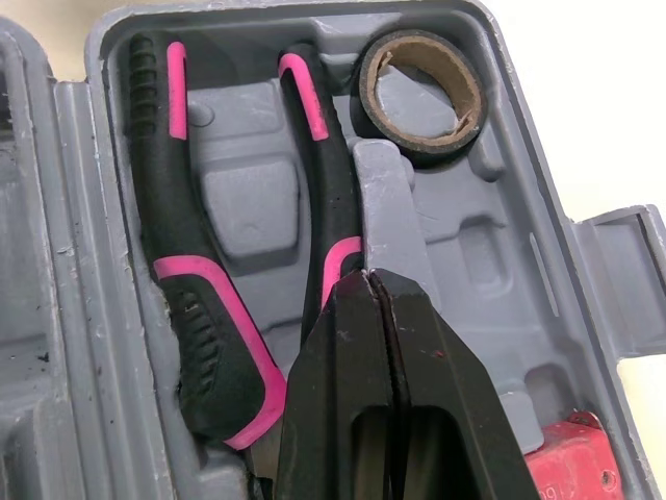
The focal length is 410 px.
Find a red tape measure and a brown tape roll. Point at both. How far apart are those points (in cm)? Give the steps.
Red tape measure: at (566, 469), depth ≈ 10.3 cm
Brown tape roll: at (421, 88), depth ≈ 12.9 cm
Gap in the image plane ≈ 11.2 cm
Depth gap = 12.9 − 10.3 = 2.6 cm
Straight-line distance = √(gap in the image plane² + depth gap²) = √(11.2² + 2.6²) = 11.5 cm
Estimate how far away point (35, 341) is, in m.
0.10
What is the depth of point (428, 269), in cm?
11.1
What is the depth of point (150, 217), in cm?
9.3
